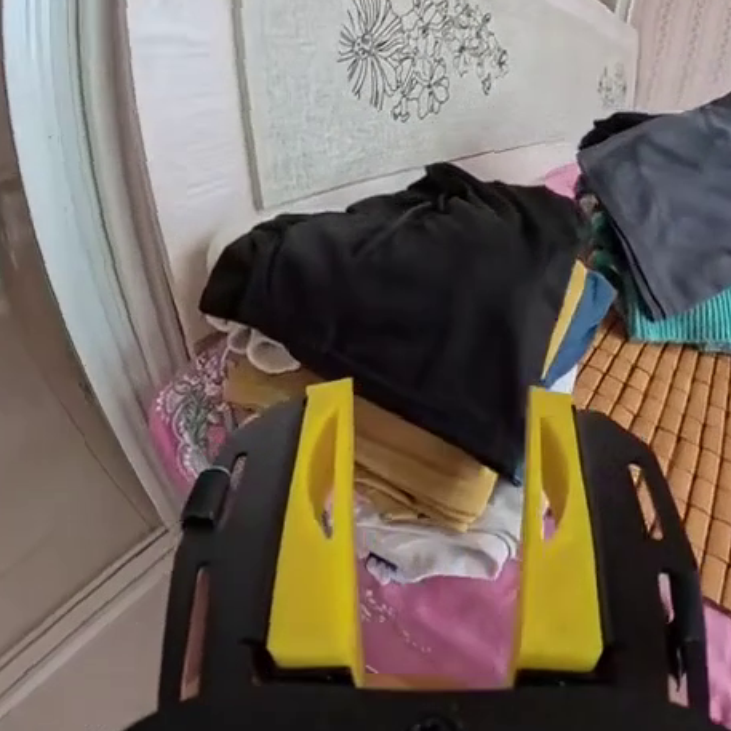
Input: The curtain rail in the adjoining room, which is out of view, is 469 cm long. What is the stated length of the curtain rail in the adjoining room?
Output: The curtain rail is stated to be 469 cm long.
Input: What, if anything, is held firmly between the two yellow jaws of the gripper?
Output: Nothing
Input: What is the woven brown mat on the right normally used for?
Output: Sleeping or lying on
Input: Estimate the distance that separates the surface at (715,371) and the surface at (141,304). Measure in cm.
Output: Roughly 76.6 cm in a straight line.
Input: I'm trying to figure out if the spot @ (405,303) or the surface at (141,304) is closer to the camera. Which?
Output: The spot @ (405,303) is nearer.
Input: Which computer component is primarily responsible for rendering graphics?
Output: The graphics processing unit (GPU)
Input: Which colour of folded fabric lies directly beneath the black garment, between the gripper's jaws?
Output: Mustard yellow or tan
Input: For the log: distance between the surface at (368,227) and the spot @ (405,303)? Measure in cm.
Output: 7.5 cm or so.
